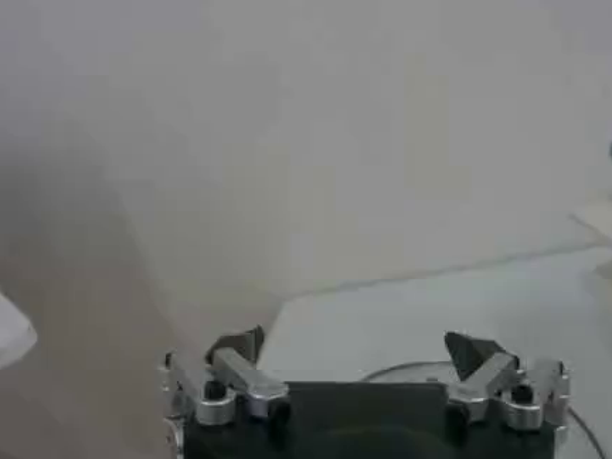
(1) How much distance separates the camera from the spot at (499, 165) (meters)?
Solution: 0.632 meters.
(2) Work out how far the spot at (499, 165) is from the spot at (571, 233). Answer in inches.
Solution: 5.8 inches.
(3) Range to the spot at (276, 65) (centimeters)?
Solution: 64.6 centimeters.
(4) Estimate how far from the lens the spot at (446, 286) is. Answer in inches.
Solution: 26.3 inches.
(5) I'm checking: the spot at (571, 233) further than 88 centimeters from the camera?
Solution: No.
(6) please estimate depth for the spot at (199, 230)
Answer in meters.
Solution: 0.770 meters.
